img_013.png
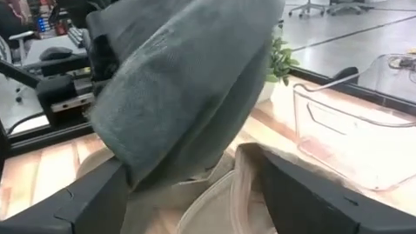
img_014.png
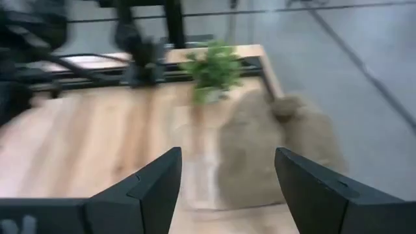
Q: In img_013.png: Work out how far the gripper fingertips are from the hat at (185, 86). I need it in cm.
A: 2.9cm
